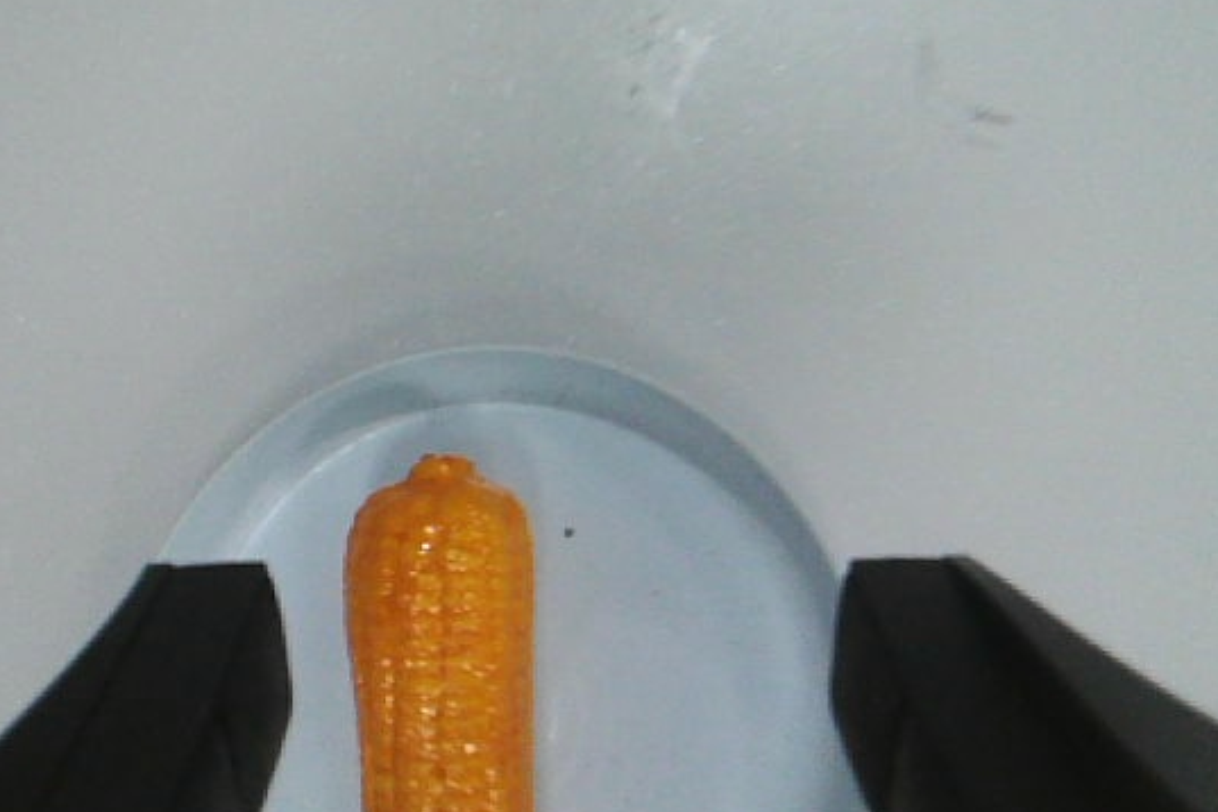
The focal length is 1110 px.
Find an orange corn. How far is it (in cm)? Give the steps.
Position in the image: (441, 552)
Edges: (357, 687), (532, 685)
Apparent span = sqrt((532 - 357)^2 + (687 - 685)^2) = 175 px
Actual span: about 3.9 cm
Distance = focal length * actual span / apparent span = 1110 * 3.9 / 175 = 24.7 cm
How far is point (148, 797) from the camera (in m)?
0.079
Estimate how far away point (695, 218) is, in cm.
29.3
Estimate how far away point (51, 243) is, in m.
0.307
